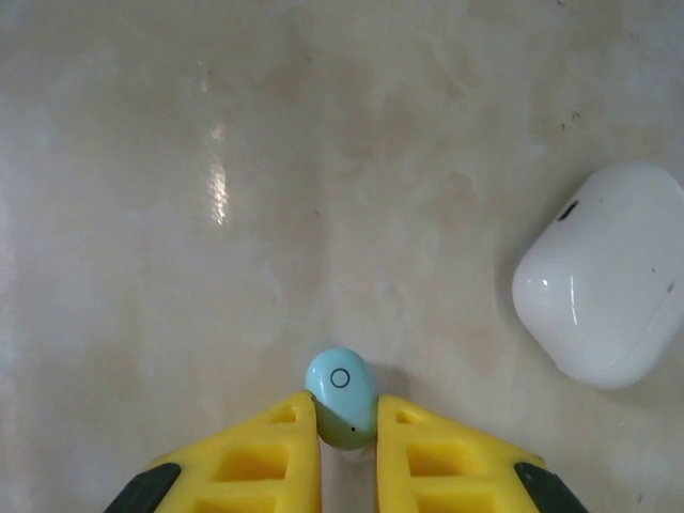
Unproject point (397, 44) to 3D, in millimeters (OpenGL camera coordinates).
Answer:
(14, 56, -109)

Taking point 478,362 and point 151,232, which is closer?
point 151,232

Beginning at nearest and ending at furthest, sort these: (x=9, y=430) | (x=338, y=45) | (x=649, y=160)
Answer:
(x=9, y=430)
(x=338, y=45)
(x=649, y=160)

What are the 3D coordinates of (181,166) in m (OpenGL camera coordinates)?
(-0.035, 0.021, -0.092)

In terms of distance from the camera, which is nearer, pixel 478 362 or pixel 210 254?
pixel 210 254

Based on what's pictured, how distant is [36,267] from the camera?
0.083 meters

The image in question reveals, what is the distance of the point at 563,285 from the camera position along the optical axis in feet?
0.330

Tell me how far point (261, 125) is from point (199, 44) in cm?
2.2

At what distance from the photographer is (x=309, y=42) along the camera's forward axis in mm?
102

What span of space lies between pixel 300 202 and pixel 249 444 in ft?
0.177

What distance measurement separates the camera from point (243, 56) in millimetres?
97

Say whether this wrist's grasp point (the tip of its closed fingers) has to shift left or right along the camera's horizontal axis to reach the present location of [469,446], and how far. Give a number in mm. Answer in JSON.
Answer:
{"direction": "right", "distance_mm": 21}

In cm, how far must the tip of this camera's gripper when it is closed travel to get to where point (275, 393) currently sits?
1.7

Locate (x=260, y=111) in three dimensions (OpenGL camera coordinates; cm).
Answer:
(-1.9, 3.5, -9.8)

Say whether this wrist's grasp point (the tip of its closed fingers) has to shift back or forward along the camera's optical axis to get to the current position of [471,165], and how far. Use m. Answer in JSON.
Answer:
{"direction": "forward", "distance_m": 0.021}

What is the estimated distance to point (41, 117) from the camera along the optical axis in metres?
0.084

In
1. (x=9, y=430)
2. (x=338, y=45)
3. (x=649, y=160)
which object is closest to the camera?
(x=9, y=430)

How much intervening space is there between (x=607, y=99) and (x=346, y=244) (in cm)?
9.8

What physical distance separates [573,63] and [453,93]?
4.5 cm

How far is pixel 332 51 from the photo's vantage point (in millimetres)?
103

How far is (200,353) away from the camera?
92 millimetres

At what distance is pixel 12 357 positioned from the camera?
0.082 meters

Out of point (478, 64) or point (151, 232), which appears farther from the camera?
point (478, 64)

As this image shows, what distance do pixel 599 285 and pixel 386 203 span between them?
0.055 meters

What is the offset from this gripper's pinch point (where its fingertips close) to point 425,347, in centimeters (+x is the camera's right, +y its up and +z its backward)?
(2.1, 1.3, -1.6)

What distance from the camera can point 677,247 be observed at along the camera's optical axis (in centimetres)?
10.9

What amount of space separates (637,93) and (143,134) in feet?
0.483
